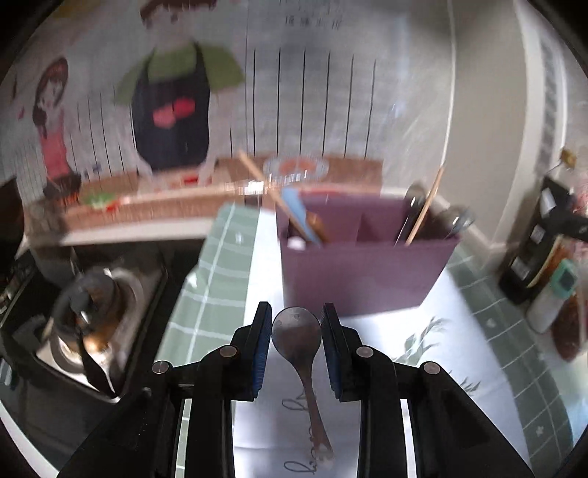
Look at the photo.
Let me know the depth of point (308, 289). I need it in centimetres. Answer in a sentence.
Seen from the camera, point (308, 289) lies at a depth of 21.0 centimetres.
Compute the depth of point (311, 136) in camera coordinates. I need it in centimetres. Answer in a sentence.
From the lens, point (311, 136) is about 35.9 centimetres away.
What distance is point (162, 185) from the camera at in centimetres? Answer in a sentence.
The distance from the camera to point (162, 185) is 38.2 centimetres.
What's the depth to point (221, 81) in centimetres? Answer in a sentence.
In this image, the depth of point (221, 81) is roughly 28.5 centimetres.
